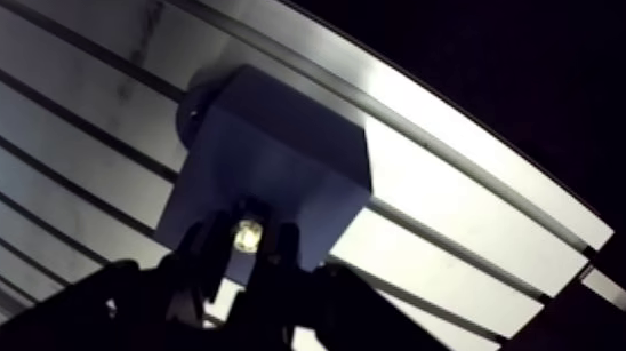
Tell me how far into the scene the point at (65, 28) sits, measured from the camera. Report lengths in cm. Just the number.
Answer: 23.1
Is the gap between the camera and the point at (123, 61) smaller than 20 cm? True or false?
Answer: False
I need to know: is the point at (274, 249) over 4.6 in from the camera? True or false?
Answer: True
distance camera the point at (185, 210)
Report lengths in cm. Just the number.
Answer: 18.3
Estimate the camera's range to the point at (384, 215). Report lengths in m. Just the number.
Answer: 0.267
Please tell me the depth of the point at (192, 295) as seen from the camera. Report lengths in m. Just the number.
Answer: 0.131
